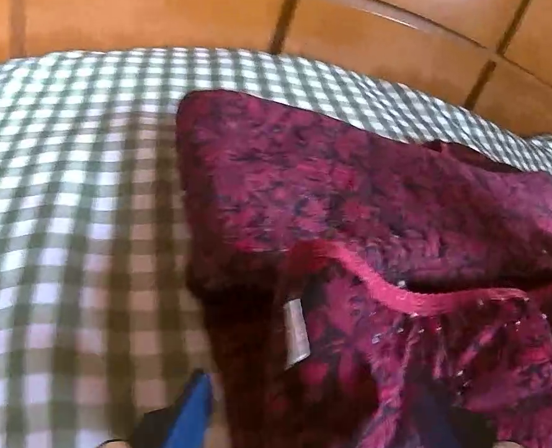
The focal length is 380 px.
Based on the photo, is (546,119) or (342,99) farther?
(546,119)

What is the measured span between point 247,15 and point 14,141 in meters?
0.33

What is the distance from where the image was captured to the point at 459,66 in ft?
1.79

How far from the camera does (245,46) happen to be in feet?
1.63

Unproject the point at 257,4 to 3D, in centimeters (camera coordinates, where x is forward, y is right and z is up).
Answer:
(45.3, -3.1, 29.7)

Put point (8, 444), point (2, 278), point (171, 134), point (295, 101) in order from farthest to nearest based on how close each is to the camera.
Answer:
point (295, 101)
point (171, 134)
point (2, 278)
point (8, 444)

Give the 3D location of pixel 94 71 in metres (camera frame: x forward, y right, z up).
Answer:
(0.393, -0.216, 0.187)

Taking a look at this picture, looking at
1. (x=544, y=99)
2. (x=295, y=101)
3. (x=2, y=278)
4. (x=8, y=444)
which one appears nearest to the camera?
(x=8, y=444)

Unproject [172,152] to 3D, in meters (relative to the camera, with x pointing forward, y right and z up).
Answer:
(0.315, -0.089, 0.063)

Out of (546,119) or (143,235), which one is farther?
(546,119)

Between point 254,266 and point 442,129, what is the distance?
1.378ft

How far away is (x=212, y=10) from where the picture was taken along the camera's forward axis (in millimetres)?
450

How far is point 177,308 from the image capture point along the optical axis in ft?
0.68

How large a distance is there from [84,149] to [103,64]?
0.17 m

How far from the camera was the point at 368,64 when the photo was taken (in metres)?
0.54

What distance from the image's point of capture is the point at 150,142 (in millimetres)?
321

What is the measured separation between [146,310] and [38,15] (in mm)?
457

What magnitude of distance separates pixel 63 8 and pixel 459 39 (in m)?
0.58

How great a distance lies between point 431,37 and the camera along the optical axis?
1.664 ft

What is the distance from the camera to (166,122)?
1.141 ft

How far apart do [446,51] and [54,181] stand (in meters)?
0.57

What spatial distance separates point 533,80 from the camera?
22.27 inches
